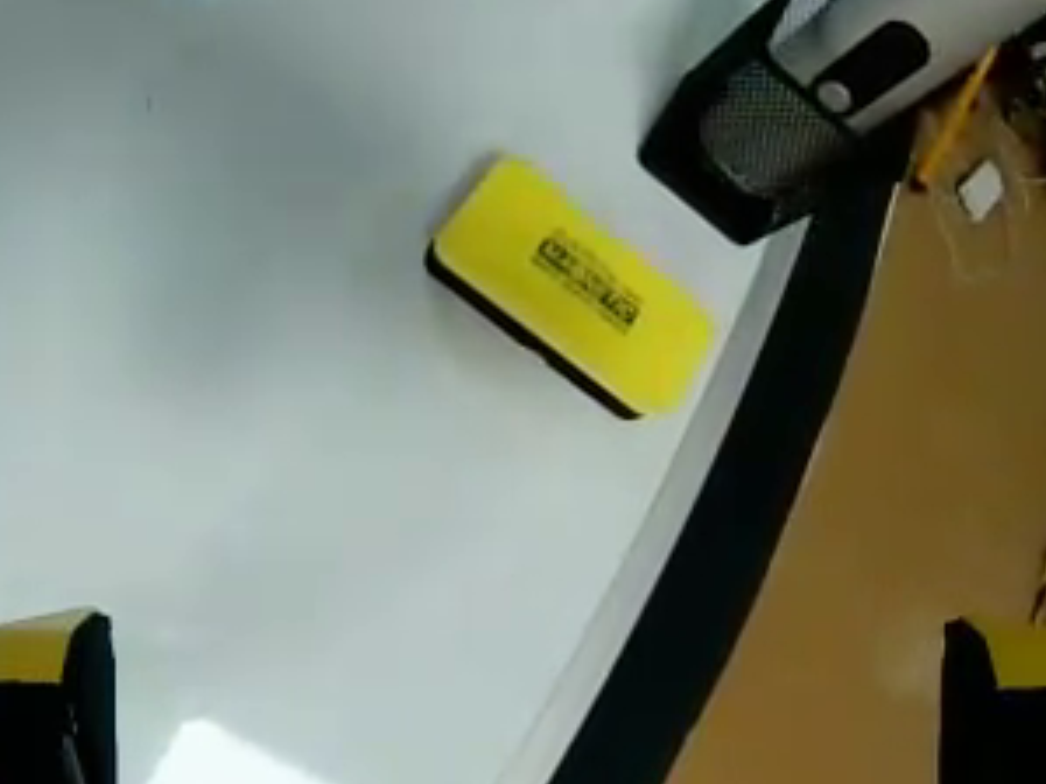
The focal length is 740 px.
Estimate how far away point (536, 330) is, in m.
0.27
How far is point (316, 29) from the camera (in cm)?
28.9
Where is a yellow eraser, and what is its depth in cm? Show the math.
Location: (568, 292)
Edges: (463, 205), (692, 383)
Size in pixels = sqrt((692 - 463)^2 + (383 - 205)^2) = 290 px
Actual size ≈ 11.1 cm
Depth = focal length * actual size / size in pixels = 740 * 11.1 / 290 = 28.3 cm
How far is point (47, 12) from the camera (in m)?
0.25
